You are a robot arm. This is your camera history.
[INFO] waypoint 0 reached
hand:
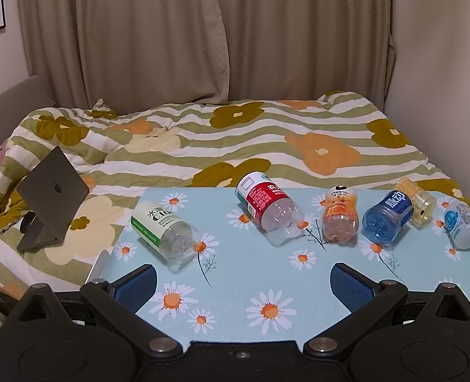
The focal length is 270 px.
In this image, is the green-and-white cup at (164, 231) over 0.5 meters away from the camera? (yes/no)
No

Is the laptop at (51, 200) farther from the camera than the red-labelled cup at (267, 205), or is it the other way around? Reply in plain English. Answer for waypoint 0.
The laptop lies farther out.

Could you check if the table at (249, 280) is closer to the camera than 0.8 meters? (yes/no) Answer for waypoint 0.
Yes

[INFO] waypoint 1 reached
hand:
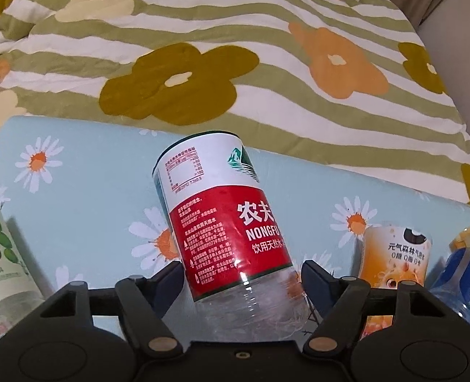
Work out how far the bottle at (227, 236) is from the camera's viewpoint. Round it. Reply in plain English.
Looks like 0.13 meters.

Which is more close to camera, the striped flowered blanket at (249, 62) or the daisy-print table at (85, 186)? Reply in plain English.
I'd say the daisy-print table.

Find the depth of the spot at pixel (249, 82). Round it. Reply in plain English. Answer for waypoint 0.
Approximately 1.49 meters.

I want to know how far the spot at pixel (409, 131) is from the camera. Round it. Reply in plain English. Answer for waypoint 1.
The depth is 0.51 meters.

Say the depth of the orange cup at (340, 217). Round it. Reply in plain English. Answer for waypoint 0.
0.38 meters, roughly.

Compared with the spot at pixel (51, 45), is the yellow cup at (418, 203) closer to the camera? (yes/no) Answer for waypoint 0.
Yes

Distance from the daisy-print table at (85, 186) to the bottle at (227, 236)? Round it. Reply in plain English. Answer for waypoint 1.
That's roughly 0.13 meters.

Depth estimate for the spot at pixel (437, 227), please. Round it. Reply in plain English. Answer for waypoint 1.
It's roughly 0.23 meters from the lens.

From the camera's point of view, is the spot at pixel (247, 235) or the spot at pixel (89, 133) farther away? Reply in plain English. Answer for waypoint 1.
That's the spot at pixel (89, 133).

